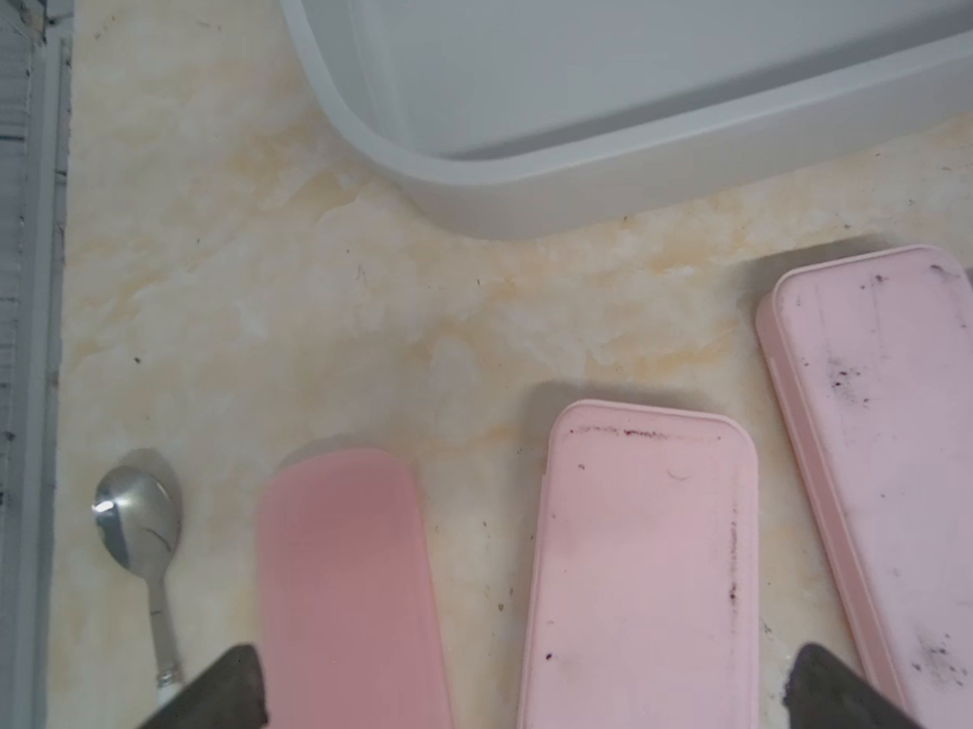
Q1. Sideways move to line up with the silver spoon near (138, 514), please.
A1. Left: 0.167 metres

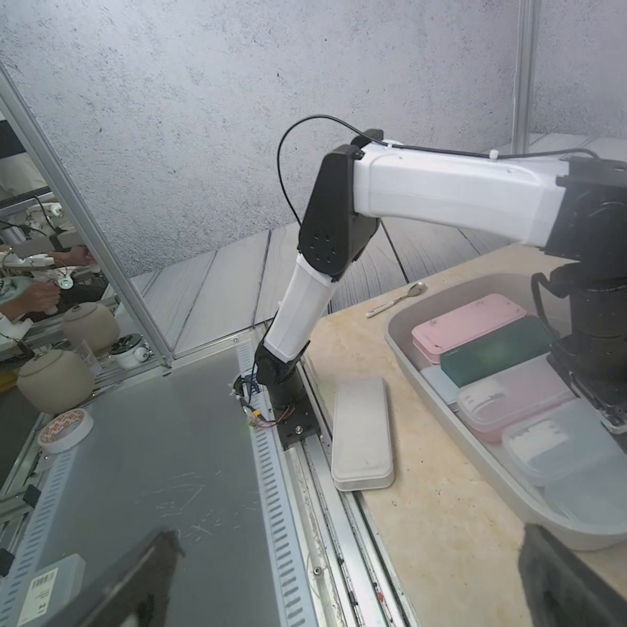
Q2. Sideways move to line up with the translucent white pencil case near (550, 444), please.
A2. Right: 0.251 metres

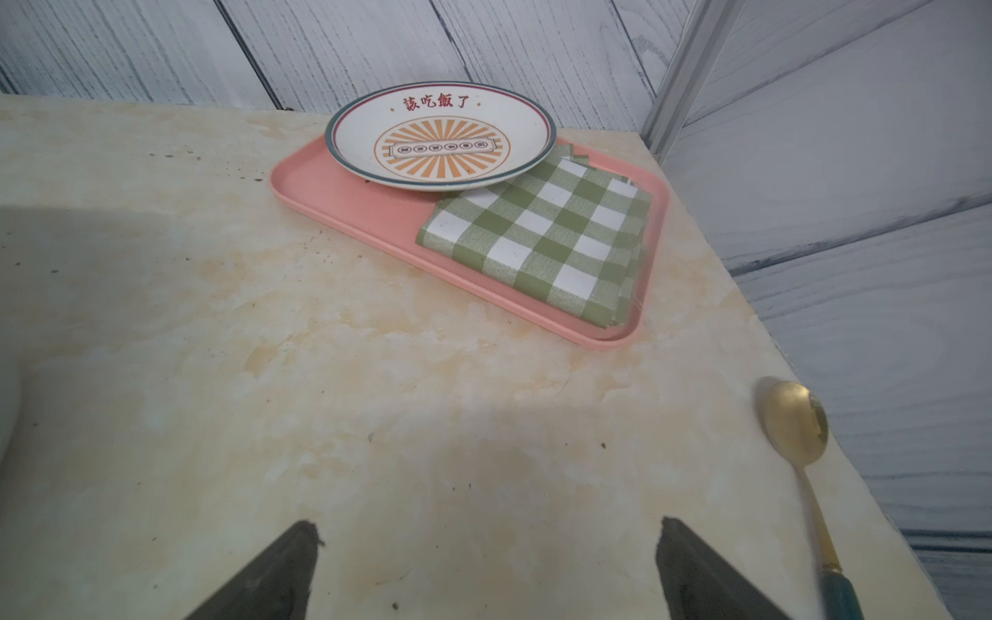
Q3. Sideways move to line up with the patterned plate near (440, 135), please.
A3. Left: 0.051 metres

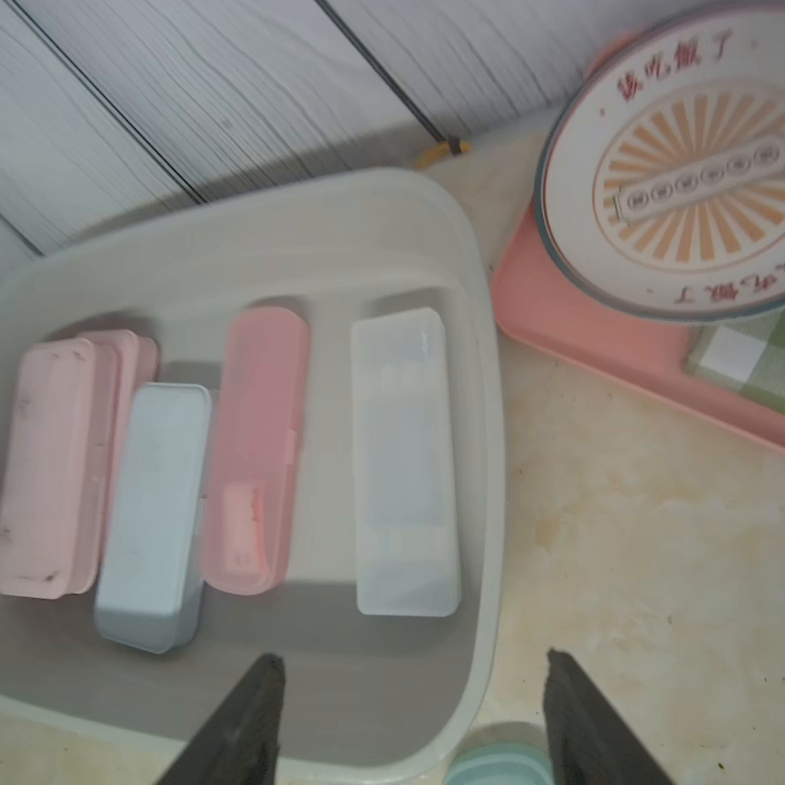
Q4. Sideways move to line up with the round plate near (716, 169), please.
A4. Right: 0.190 metres

